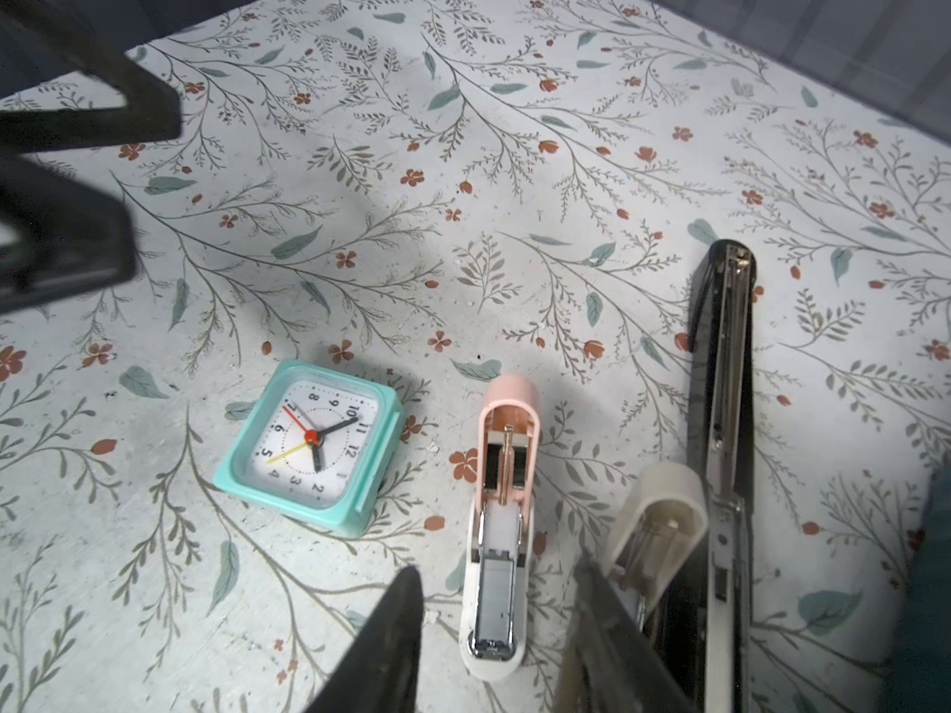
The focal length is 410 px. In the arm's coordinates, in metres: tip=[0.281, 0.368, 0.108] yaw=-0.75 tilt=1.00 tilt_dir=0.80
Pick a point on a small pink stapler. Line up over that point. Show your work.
Small pink stapler: pixel (494, 568)
Where the gripper would land: (488, 600)
Gap right in the image: about 0.002 m
Gap up in the image: about 0.011 m
Image right, in the arm's axes = (cos(yaw), sin(yaw)) = (cos(-0.75), sin(-0.75)) = (0.732, -0.682)
Image up, in the arm's axes = (-sin(yaw), cos(yaw)) = (0.682, 0.732)
Move = gap right * image right + gap up * image up = 0.002 * (0.732, -0.682) + 0.011 * (0.682, 0.732) = (0.009, 0.007) m
Goal = tip + move = (0.281, 0.368) + (0.009, 0.007) = (0.290, 0.375) m
Distance to move = sqrt(0.009^2 + 0.007^2) = 0.011 m
Lined up before moving (within 0.02 m)? 0.011 < 0.02, so yes
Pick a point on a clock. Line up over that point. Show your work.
Clock: pixel (307, 461)
Where the gripper would land: (488, 600)
Gap right in the image: about -0.080 m
Gap up in the image: about 0.050 m
Image right, in the arm's axes = (cos(yaw), sin(yaw)) = (cos(-0.75), sin(-0.75)) = (0.732, -0.682)
Image up, in the arm's axes = (-sin(yaw), cos(yaw)) = (0.682, 0.732)
Move = gap right * image right + gap up * image up = -0.080 * (0.732, -0.682) + 0.050 * (0.682, 0.732) = (-0.024, 0.091) m
Goal = tip + move = (0.281, 0.368) + (-0.024, 0.091) = (0.257, 0.459) m
Distance to move = sqrt((-0.024)^2 + 0.091^2) = 0.094 m
Lined up before moving (within 0.02 m)? 0.094 >= 0.02, so no
